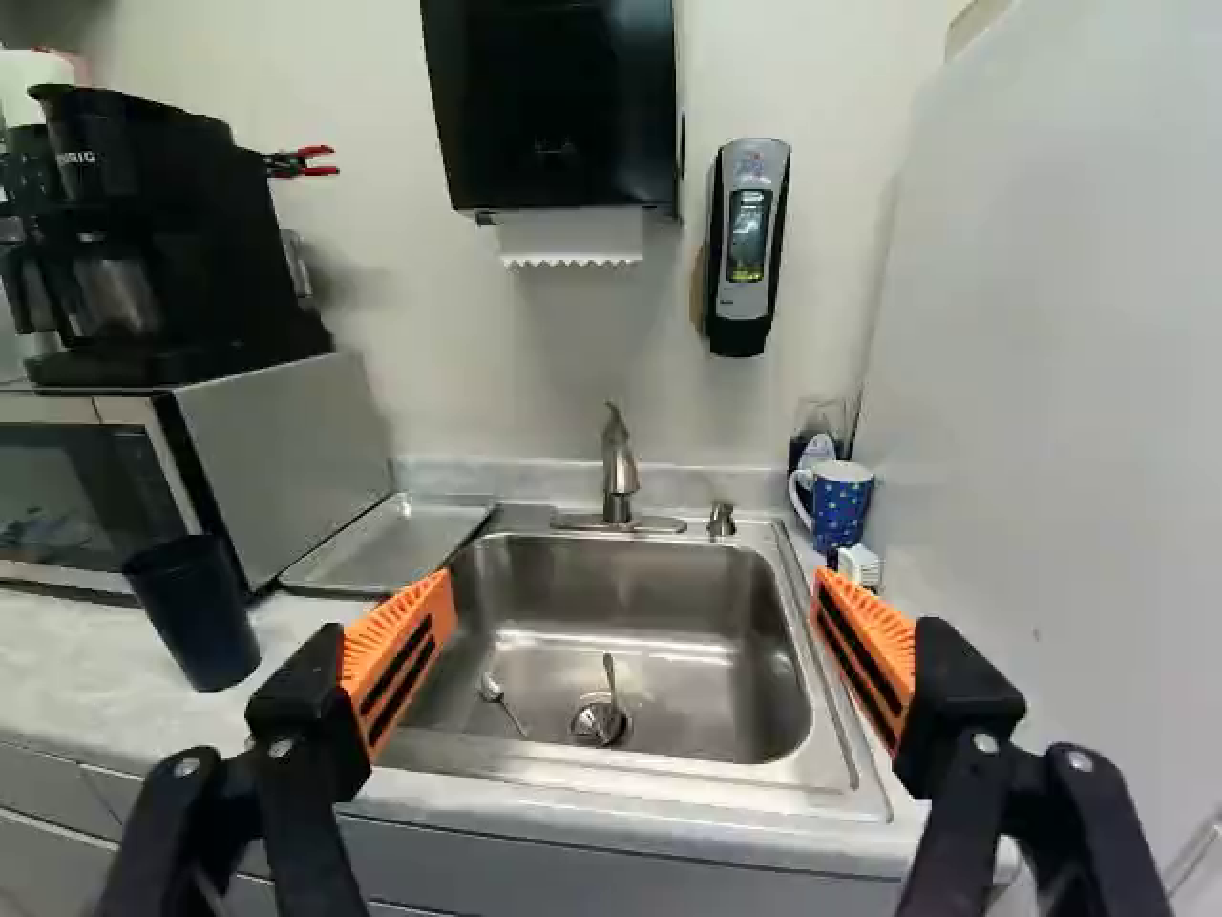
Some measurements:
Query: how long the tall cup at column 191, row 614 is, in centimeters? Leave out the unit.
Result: 18.2
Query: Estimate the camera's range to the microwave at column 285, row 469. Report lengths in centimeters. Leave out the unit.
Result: 69.1
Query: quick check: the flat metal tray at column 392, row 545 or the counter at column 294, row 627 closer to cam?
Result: counter
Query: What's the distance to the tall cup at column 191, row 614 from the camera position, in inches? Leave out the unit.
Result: 18.9
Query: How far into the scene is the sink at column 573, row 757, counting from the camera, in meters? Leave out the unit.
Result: 0.447
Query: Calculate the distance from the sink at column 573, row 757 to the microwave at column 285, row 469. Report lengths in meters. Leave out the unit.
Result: 0.603
